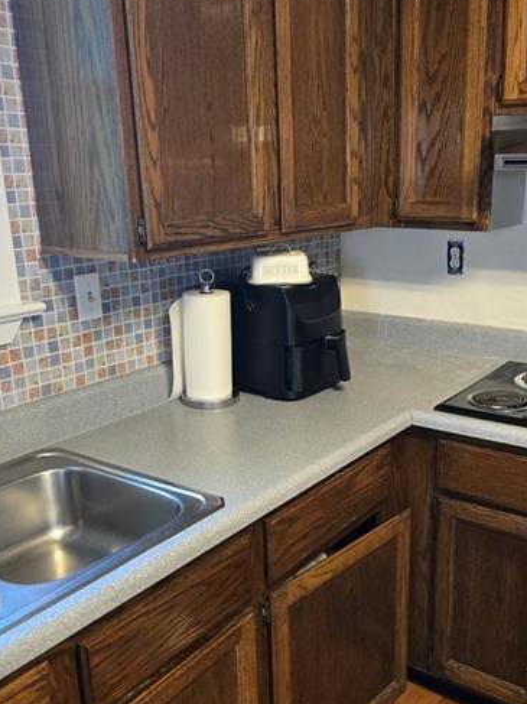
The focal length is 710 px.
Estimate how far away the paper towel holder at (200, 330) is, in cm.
190.6
